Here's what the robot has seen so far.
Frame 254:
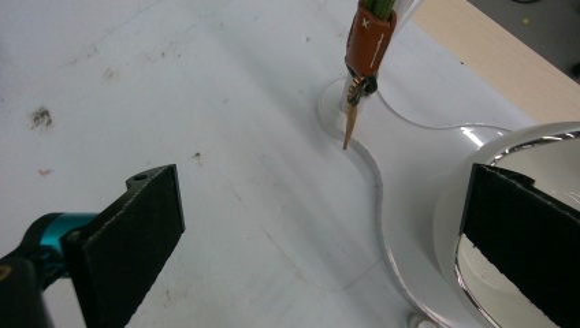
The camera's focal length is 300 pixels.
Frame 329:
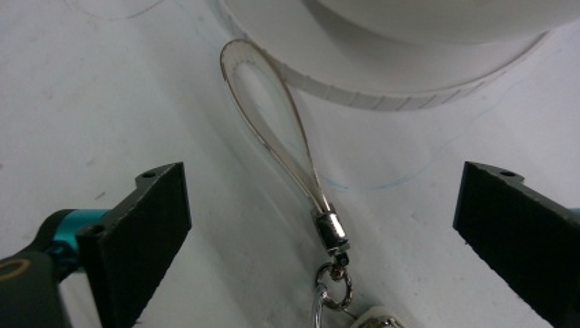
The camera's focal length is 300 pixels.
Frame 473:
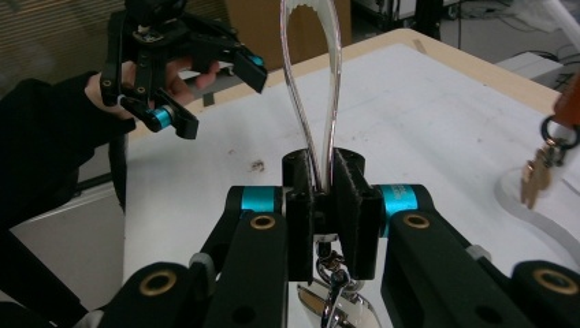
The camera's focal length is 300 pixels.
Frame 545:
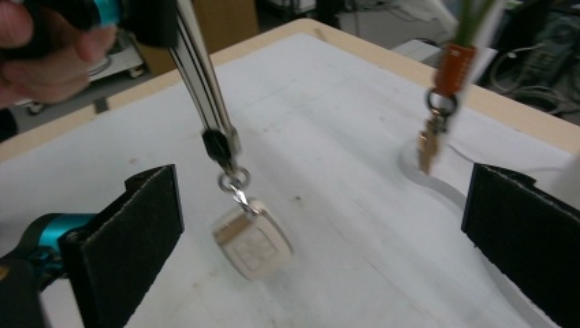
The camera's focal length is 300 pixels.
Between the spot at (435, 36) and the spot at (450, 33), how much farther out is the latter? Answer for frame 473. 544 millimeters.
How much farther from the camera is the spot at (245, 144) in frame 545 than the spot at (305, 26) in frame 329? 239 millimeters.
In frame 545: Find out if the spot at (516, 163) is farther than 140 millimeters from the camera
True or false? True.
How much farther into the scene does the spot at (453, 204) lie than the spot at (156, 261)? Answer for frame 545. 192 millimeters.
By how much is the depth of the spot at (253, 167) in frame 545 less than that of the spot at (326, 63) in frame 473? 244 millimeters.
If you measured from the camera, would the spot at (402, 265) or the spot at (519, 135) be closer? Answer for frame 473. The spot at (402, 265).
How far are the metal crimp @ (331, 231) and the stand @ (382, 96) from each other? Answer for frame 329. 57 millimeters.
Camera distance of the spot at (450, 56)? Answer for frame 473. 508 millimeters.
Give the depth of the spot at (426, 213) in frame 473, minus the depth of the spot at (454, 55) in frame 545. -131 millimeters.
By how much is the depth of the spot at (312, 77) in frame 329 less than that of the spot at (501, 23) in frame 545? 1073 millimeters.
